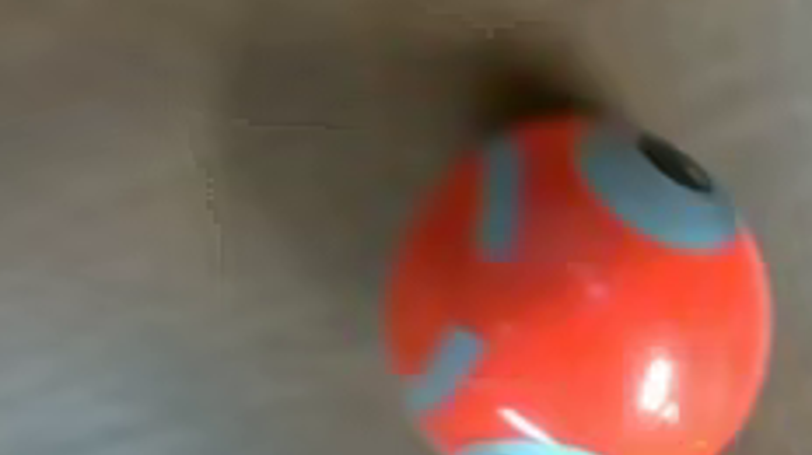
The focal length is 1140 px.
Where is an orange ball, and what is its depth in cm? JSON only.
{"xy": [579, 288], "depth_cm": 14.8}
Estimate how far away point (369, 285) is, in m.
0.21
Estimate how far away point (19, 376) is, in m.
0.21
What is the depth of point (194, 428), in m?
0.22
